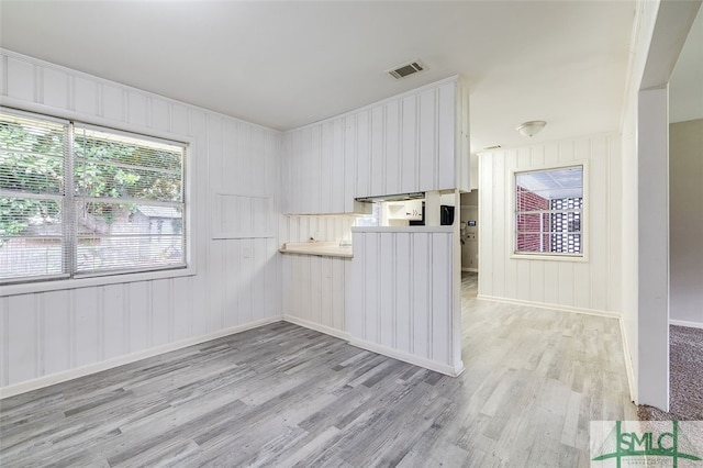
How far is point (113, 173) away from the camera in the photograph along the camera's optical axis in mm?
2984

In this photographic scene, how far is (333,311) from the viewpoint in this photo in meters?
3.77

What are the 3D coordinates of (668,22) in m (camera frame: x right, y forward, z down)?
(1.44, 1.41, -0.96)

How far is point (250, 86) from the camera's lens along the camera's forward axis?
2996 mm

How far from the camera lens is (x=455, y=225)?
278cm

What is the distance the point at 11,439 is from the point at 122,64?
9.10 ft

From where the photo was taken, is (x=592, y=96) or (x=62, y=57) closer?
(x=62, y=57)

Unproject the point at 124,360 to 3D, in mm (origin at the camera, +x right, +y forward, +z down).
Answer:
(-2154, 2945, 1205)

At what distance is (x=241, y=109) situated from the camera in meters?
3.57

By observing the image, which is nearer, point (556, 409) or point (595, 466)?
point (595, 466)

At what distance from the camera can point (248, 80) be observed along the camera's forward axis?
2.89 m

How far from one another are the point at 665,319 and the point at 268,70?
3.52m

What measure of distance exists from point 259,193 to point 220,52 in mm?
1943

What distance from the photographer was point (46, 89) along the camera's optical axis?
8.45 ft

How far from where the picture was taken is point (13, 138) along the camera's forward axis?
8.09 ft

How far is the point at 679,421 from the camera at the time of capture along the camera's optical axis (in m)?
2.01

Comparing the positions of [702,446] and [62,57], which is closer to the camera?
[702,446]

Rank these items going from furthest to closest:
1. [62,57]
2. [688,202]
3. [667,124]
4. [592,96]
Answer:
[688,202]
[592,96]
[62,57]
[667,124]

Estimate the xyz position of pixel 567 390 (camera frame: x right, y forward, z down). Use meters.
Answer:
(1.70, 2.44, 1.23)

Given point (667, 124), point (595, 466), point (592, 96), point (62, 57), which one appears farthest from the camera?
point (592, 96)

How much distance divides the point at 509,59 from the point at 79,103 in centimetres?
368

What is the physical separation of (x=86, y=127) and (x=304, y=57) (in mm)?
2103

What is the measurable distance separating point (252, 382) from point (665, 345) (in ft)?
9.92
